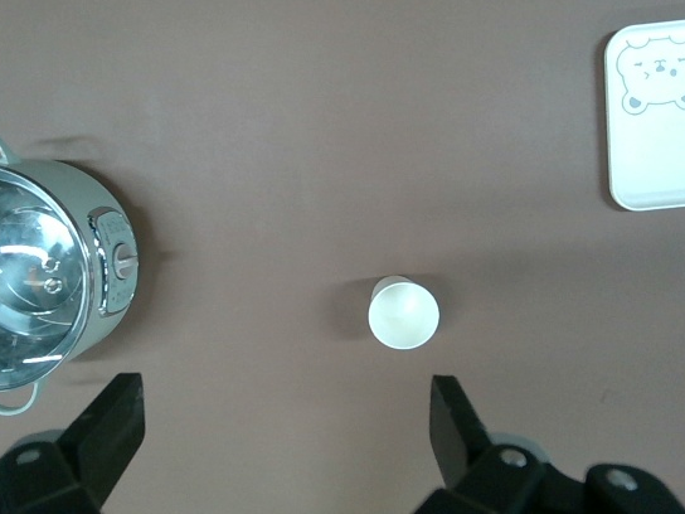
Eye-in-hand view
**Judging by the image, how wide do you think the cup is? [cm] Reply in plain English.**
In reality, the cup is 7.6 centimeters wide.

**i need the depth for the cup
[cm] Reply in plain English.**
From the viewpoint of this photo, the cup is 54.0 centimeters away.

